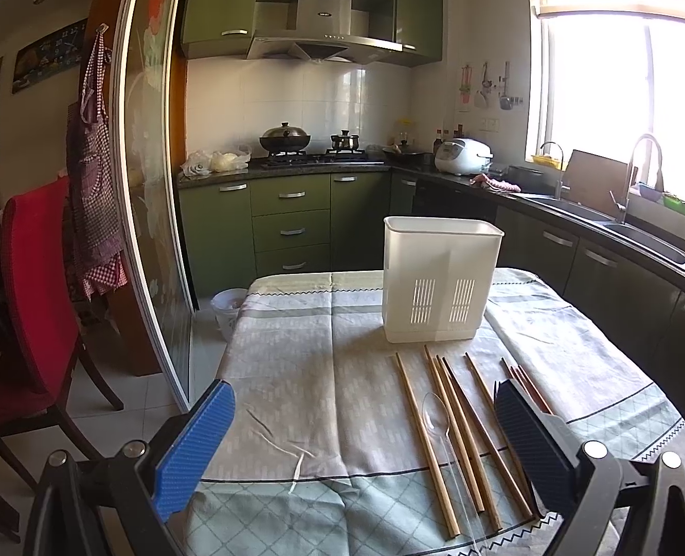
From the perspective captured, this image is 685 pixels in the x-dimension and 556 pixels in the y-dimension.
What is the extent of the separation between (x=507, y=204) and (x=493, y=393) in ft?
3.326

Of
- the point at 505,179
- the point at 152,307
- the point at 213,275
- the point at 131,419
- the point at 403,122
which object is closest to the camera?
the point at 152,307

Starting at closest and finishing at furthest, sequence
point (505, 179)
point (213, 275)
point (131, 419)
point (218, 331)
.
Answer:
point (131, 419), point (505, 179), point (218, 331), point (213, 275)

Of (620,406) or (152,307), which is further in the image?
(152,307)

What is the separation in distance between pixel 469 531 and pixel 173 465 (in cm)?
23.8

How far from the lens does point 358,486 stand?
0.225m

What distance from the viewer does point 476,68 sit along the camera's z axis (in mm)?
1630

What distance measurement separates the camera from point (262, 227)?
5.782 ft

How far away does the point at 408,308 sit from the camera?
38.7 centimetres

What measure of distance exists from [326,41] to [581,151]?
60.92 inches

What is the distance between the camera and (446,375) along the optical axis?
347 mm

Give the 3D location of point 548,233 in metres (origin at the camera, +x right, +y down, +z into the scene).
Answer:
(0.717, -0.168, 0.932)

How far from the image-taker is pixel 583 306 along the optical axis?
823 millimetres

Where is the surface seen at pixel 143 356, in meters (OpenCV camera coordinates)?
(-0.943, 0.350, 1.242)

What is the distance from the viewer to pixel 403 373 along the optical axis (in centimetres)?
35.4

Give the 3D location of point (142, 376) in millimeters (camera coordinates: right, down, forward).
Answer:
(-983, 461, 1264)

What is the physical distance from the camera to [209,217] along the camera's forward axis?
1.612 metres

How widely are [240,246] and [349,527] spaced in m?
1.720

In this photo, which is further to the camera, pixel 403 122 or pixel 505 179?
pixel 403 122

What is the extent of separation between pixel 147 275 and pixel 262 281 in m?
0.569

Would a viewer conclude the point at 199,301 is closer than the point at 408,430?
No

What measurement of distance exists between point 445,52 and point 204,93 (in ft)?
5.590

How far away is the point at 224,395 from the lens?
0.102 metres
